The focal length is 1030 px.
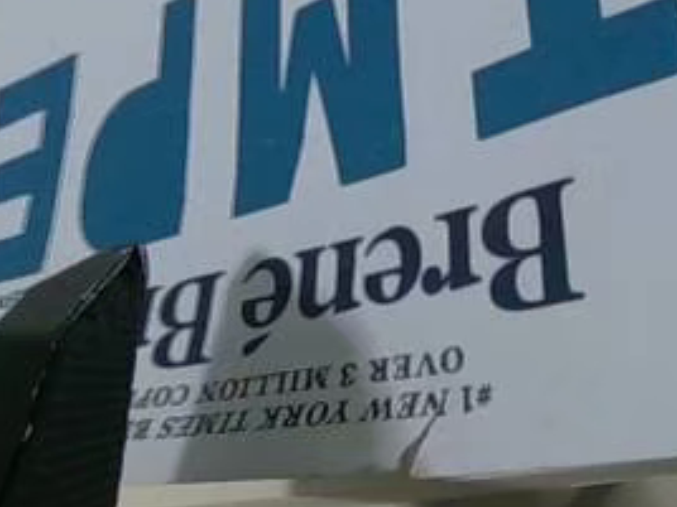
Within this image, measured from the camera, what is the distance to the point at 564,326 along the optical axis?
9.0 cm

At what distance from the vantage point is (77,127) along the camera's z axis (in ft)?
0.503

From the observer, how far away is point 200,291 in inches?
4.92

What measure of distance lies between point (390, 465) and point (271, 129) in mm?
46

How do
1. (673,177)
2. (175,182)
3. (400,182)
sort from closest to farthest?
(673,177) → (400,182) → (175,182)

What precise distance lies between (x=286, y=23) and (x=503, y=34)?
3.5cm

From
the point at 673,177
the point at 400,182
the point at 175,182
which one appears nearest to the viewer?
the point at 673,177

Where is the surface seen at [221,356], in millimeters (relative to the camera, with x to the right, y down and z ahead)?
(-13, 12, 119)

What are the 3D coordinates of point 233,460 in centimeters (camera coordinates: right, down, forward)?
(-1.1, 2.2, 11.4)

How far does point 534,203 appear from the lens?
9.5 centimetres

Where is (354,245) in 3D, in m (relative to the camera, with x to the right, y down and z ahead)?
(0.002, -0.001, 0.109)

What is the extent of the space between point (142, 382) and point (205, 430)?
1.4cm

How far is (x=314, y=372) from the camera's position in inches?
4.30

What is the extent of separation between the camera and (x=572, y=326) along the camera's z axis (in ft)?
0.293

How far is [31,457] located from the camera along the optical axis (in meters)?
0.078

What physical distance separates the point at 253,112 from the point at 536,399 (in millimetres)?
57

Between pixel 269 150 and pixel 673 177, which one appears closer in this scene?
pixel 673 177

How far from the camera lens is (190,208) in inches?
5.15

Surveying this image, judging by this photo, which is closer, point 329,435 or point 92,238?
point 329,435

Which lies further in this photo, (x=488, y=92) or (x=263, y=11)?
(x=263, y=11)

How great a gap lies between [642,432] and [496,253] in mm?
21

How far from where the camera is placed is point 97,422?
92 millimetres

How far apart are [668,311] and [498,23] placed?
0.039 meters
